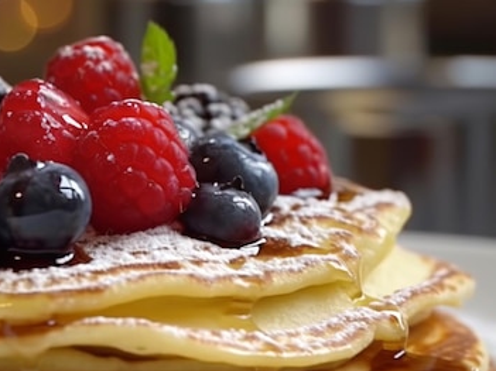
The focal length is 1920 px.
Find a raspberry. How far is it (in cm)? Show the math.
Location: (134, 167)
Edge pixels: (123, 100), (144, 227)
Span in pixels = √((144 − 123)² + (227 − 100)²) = 129 px
True span ≈ 1.9 cm
Depth = focal length × true span ÷ span in pixels = 1920 × 1.9 ÷ 129 = 28.3 cm
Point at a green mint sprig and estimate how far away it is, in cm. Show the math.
Location: (157, 64)
Edge pixels: (156, 23), (158, 103)
Span in pixels = √((158 − 156)² + (103 − 23)²) = 80 px
True span ≈ 1.4 cm
Depth = focal length × true span ÷ span in pixels = 1920 × 1.4 ÷ 80 = 33.6 cm
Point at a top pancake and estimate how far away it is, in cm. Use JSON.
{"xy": [61, 288], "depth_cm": 26.4}
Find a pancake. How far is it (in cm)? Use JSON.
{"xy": [144, 332], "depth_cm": 26.3}
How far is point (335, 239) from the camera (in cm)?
29.4
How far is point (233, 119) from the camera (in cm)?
32.7
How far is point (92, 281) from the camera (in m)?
0.27
